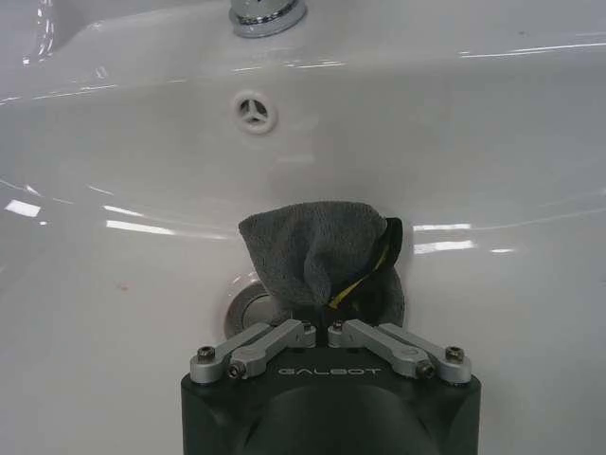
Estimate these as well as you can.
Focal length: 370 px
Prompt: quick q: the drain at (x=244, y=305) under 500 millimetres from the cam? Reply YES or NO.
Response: YES.

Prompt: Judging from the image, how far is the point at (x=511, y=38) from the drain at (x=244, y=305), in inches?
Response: 8.9 inches.

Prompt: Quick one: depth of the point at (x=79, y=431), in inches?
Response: 9.4 inches.

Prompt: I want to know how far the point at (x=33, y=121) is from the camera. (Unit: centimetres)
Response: 27.5 centimetres.

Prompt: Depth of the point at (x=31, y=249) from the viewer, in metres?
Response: 0.310 metres.

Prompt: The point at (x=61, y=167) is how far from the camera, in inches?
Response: 11.4 inches.

